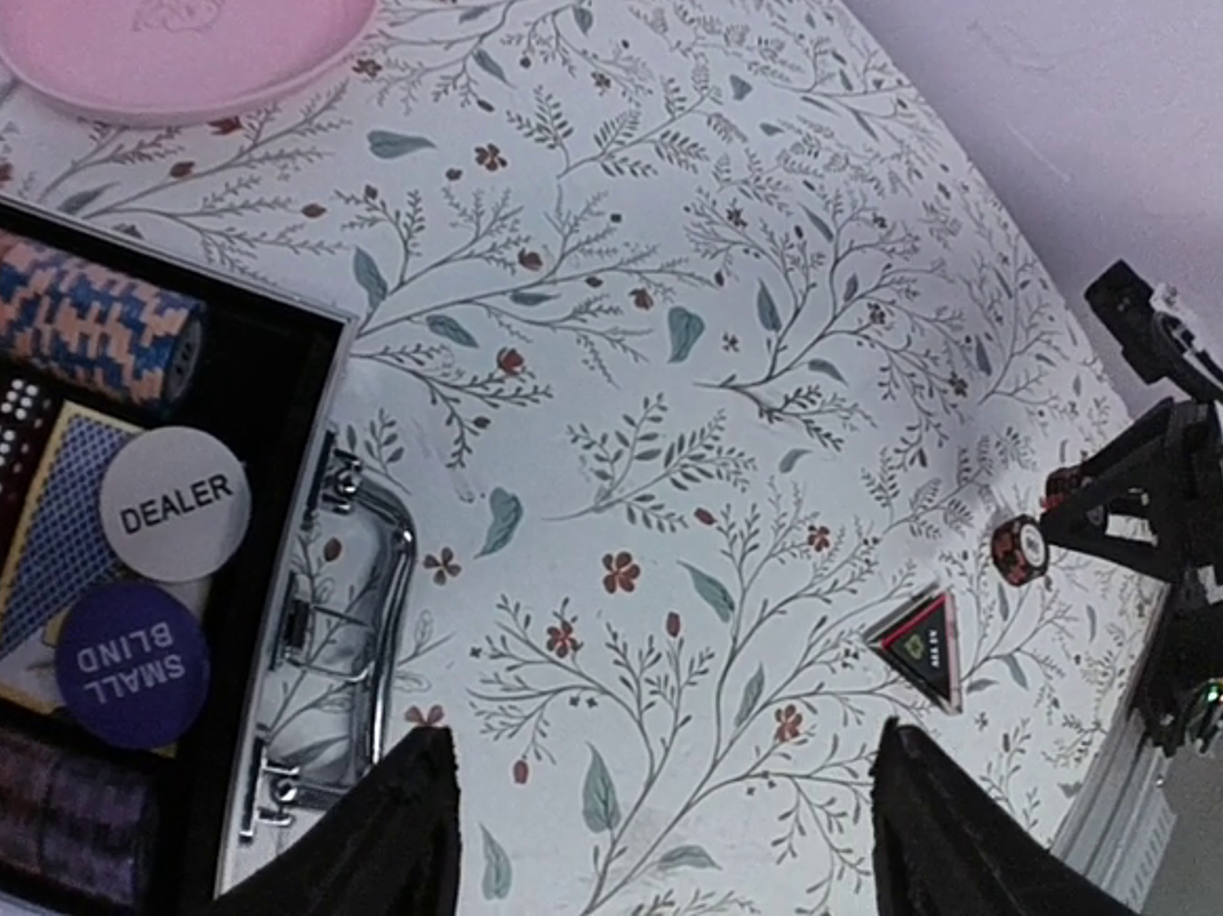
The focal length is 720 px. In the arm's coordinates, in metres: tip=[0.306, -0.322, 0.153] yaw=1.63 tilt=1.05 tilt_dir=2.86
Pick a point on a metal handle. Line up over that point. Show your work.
Metal handle: pixel (276, 780)
Spot straight below the gripper: (440, 757)
Error right in the image ≈ -0.052 m
Error up in the image ≈ -0.014 m
Image right, in the arm's axes = (cos(yaw), sin(yaw)) = (cos(1.63), sin(1.63)) = (-0.059, 0.998)
Image up, in the arm's axes = (-sin(yaw), cos(yaw)) = (-0.998, -0.059)
Move = error right × image right + error up × image up = -0.052 × (-0.059, 0.998) + (-0.014) × (-0.998, -0.059) = (0.017, -0.051) m
New position = tip + move = (0.306, -0.322) + (0.017, -0.051) = (0.323, -0.373) m
Length of the move = √(0.017² + (-0.051)²) = 0.054 m
Lined up before the move (within 0.02 m)? 0.054 ≥ 0.02, so no
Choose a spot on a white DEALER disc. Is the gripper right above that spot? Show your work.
White DEALER disc: pixel (173, 489)
Spot straight below the gripper: (440, 757)
Error right in the image ≈ -0.095 m
Error up in the image ≈ 0.061 m
Image right, in the arm's axes = (cos(yaw), sin(yaw)) = (cos(1.63), sin(1.63)) = (-0.059, 0.998)
Image up, in the arm's axes = (-sin(yaw), cos(yaw)) = (-0.998, -0.059)
Move = error right × image right + error up × image up = -0.095 × (-0.059, 0.998) + 0.061 × (-0.998, -0.059) = (-0.055, -0.098) m
New position = tip + move = (0.306, -0.322) + (-0.055, -0.098) = (0.251, -0.420) m
Length of the move = √((-0.055)² + (-0.098)²) = 0.112 m
Lined up (within 0.02 m)? 0.112 ≥ 0.02, so no
